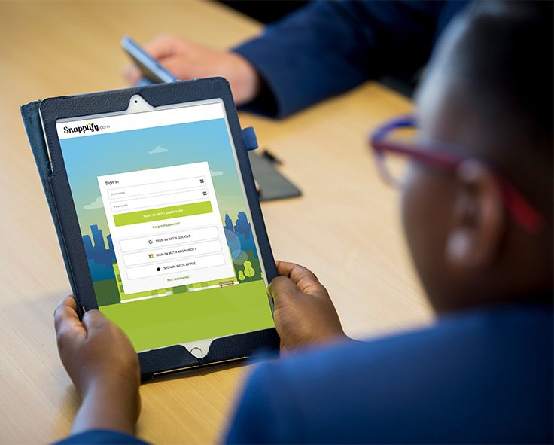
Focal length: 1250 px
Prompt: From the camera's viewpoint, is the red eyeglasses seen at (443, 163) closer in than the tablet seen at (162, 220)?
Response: yes

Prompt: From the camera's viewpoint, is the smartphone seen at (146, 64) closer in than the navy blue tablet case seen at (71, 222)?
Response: no

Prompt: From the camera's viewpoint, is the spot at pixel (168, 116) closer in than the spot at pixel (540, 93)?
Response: no

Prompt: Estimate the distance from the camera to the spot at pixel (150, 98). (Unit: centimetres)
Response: 105.8 centimeters

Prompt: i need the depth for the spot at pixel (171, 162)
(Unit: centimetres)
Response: 104.6 centimeters

